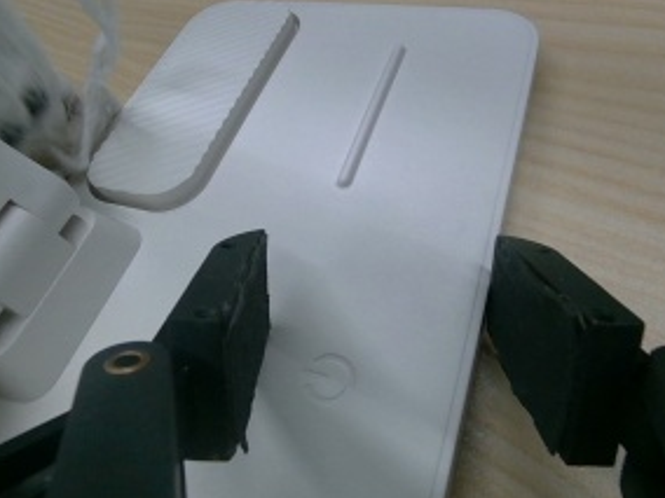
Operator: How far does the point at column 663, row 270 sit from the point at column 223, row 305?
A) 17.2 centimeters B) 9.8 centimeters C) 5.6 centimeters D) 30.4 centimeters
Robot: B
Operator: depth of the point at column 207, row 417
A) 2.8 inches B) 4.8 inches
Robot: A
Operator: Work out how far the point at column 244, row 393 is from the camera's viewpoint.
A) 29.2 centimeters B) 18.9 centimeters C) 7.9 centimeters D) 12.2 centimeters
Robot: C
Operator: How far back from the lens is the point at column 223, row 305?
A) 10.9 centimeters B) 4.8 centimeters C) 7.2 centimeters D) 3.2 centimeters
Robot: C
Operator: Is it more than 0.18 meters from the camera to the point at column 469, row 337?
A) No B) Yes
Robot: A
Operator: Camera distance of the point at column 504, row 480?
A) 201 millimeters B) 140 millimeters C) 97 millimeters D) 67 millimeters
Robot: C
